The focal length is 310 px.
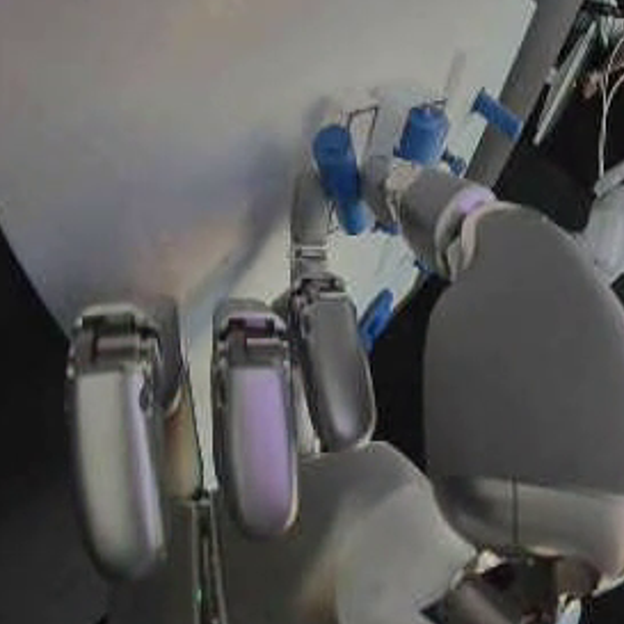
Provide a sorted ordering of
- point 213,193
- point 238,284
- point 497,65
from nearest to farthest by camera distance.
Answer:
point 213,193, point 238,284, point 497,65

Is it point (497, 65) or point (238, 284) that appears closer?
point (238, 284)

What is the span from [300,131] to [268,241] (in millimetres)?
43

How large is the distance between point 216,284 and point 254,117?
0.059 metres

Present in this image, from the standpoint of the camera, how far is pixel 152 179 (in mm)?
83

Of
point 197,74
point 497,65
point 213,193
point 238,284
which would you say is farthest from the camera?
point 497,65

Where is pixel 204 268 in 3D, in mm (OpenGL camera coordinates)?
(-43, 13, -120)

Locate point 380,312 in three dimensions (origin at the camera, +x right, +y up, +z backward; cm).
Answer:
(7.9, 0.0, -34.9)

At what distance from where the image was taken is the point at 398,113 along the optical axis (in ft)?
0.394

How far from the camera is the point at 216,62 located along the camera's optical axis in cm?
7.4

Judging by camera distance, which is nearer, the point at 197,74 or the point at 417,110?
the point at 197,74

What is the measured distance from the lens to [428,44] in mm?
129

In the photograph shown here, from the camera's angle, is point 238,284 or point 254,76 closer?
point 254,76

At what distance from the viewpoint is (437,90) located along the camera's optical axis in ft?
0.529

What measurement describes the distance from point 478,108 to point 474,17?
75 millimetres

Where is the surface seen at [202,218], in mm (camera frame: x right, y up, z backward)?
(-40, 26, -105)

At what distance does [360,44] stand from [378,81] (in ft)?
0.078

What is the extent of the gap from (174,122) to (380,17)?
0.088 metres

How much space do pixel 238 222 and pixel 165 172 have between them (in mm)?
39

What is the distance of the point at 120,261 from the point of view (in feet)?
0.295

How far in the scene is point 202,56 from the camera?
7.1 centimetres

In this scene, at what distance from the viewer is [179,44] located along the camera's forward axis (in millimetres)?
64

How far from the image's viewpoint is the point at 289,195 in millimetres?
131
